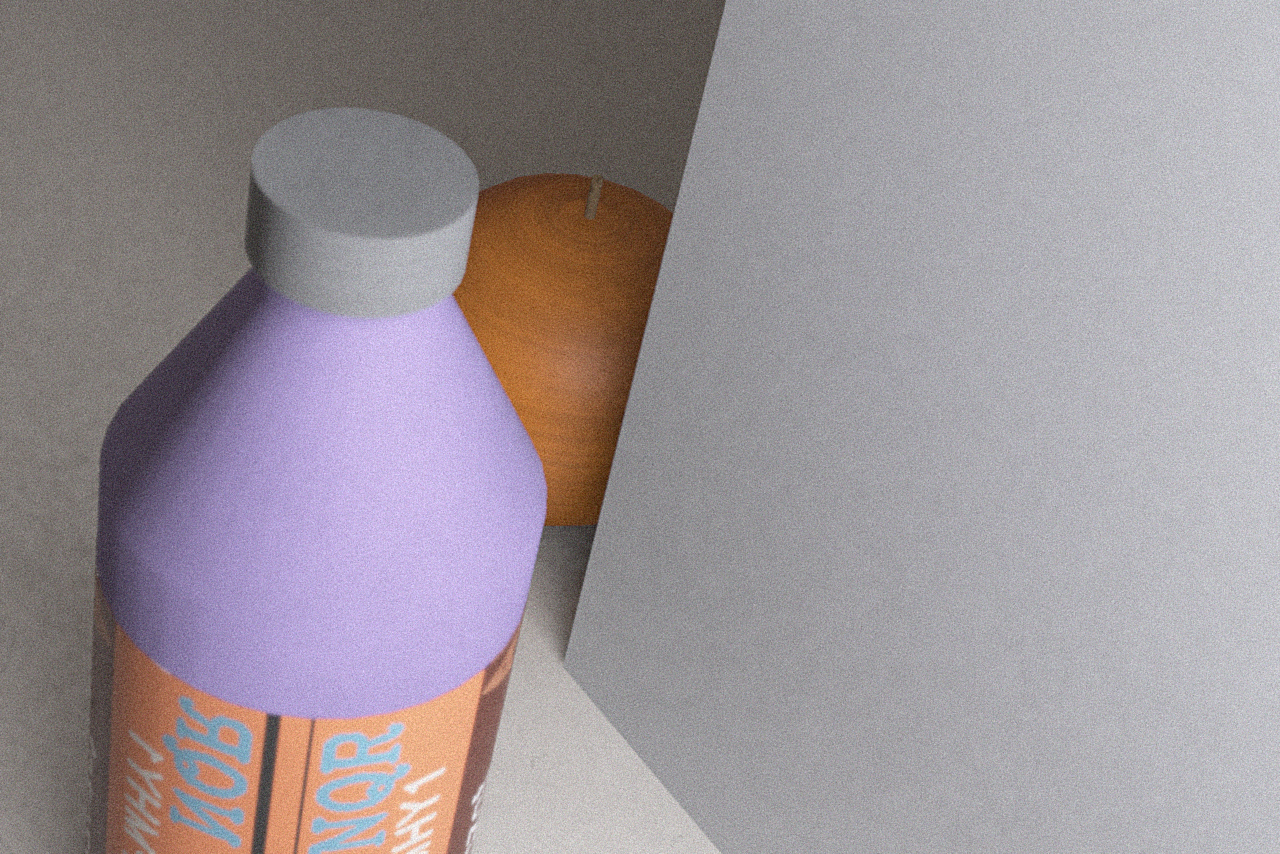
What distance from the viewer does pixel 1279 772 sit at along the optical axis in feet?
1.001

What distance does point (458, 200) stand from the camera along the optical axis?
0.911ft

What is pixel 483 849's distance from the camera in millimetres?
421

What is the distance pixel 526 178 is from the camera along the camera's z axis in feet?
1.565

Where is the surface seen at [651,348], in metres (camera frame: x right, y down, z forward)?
(0.002, -0.015, 0.402)

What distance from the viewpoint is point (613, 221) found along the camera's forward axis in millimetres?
461

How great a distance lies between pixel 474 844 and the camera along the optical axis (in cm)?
42.1

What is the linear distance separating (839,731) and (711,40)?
347 millimetres

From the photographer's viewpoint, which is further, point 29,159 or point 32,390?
point 29,159

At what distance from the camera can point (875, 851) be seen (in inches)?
15.31

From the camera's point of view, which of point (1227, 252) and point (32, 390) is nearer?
point (1227, 252)

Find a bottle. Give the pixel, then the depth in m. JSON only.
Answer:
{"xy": [315, 527], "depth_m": 0.286}

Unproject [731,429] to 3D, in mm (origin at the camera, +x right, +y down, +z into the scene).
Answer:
(17, 0, 389)

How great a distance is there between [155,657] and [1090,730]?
14.5 centimetres

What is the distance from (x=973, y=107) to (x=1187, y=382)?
0.053 metres

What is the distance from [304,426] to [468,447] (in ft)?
0.080

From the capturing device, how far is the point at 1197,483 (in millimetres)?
302

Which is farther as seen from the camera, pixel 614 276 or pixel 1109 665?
pixel 614 276
